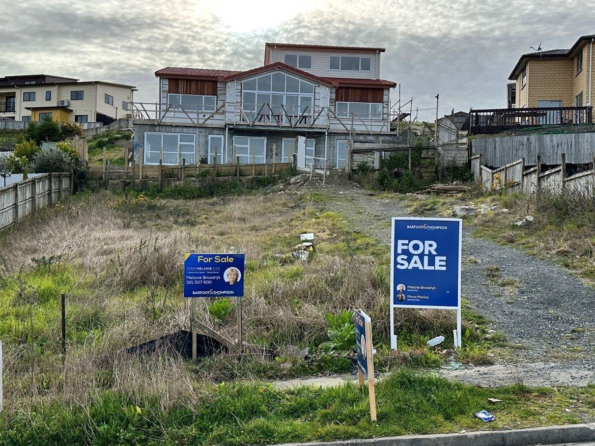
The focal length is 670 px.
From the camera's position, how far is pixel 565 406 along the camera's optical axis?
7.47m

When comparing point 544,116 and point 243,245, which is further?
point 544,116

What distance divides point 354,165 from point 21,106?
165ft

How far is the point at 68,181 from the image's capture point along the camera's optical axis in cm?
3171

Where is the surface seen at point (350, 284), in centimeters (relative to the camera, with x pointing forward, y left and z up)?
(1167, -93, -107)

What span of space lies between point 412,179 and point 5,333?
23065 millimetres

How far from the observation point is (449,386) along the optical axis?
26.0 ft

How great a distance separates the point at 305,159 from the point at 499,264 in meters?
26.0

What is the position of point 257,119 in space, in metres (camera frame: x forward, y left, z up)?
(40.21, 2.41, 6.27)

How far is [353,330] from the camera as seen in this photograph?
32.4ft

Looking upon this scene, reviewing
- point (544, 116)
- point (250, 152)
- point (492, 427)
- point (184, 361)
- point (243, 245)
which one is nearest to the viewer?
point (492, 427)

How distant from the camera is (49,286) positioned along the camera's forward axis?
1315cm

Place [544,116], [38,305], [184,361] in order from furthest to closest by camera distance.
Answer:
[544,116], [38,305], [184,361]

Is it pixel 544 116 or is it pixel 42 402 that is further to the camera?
pixel 544 116

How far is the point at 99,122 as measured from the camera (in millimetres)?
66807

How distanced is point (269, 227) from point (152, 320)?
442 inches

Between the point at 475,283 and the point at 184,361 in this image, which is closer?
the point at 184,361

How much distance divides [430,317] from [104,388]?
5.20m

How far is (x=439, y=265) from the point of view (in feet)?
32.8

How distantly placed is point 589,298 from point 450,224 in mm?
3893

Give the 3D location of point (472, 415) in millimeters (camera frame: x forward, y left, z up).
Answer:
(7319, -1921, -2106)

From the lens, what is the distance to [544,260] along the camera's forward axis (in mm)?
15200

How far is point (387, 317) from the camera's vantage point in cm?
1049
